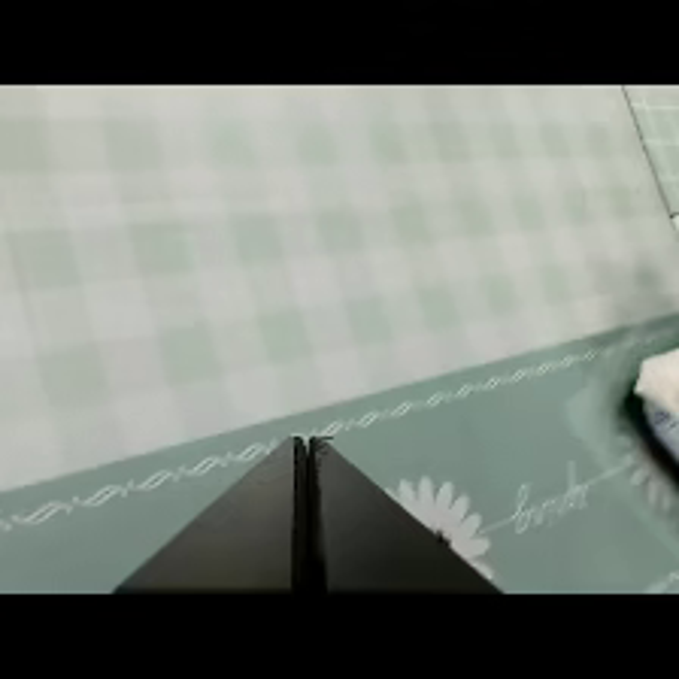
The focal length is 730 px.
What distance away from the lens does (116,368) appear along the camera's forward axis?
0.45 m

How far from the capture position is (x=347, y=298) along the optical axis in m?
0.55

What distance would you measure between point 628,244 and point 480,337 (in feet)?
0.81

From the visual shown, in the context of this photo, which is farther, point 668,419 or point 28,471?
point 668,419

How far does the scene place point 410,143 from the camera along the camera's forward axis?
622mm

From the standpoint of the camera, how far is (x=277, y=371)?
20.06 inches

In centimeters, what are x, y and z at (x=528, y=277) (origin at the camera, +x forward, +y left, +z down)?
(66.0, -19.2, -6.7)

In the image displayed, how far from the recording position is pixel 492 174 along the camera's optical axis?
66.5cm

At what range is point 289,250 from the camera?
1.754ft

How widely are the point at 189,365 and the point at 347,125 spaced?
0.25m

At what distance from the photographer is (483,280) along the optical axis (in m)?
0.63

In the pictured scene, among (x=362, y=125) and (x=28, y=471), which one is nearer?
(x=28, y=471)

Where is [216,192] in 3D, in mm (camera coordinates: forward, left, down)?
(513, 70, -112)

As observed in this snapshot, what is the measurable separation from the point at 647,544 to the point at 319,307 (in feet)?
1.26

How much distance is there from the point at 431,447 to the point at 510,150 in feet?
1.00

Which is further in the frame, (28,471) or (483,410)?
(483,410)

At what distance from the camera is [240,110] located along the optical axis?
0.54 meters

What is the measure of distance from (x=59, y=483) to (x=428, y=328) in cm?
30.8

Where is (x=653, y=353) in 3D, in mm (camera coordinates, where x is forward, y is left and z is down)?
(731, -338, 2)

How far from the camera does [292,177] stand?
55.0cm

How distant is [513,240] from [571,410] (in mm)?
161
